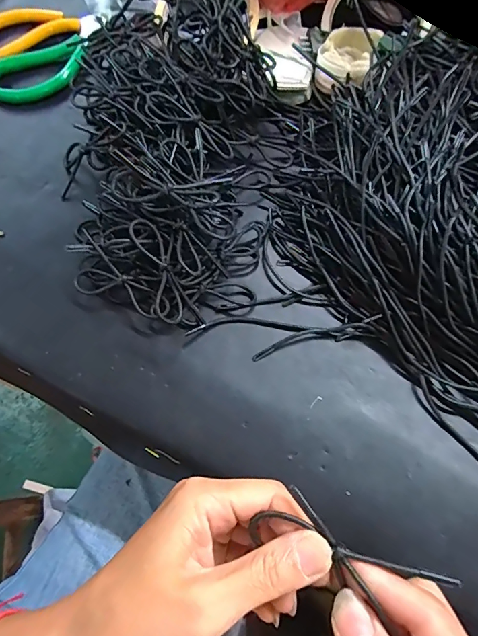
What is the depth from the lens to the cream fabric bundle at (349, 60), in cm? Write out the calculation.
Edges: (316, 86), (382, 31)
Physical size across the line of sight: about 7.1 cm
Apparent size = sqrt((382 - 316)^2 + (86 - 31)^2) = 86 px
Focal length: about 420 px
Depth = focal length * physical size / apparent size = 420 * 7.1 / 86 = 34.7 cm
